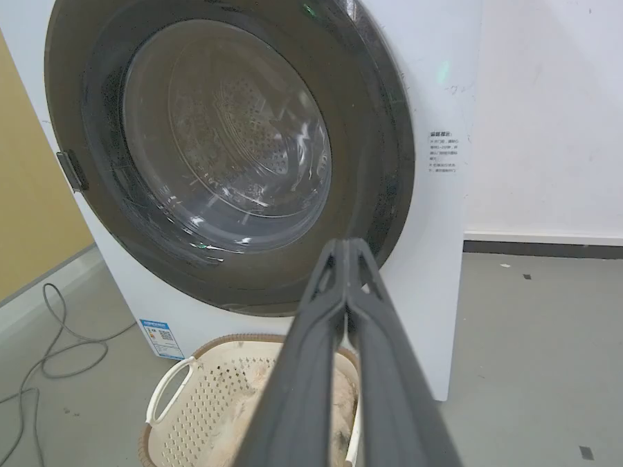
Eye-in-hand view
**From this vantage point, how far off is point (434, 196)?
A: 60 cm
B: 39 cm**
B

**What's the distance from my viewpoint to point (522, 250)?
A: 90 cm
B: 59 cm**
A

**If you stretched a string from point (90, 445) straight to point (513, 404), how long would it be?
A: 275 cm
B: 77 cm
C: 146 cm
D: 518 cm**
B

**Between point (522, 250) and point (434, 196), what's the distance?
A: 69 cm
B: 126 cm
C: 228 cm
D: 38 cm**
A

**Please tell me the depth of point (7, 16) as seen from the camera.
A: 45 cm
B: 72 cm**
A

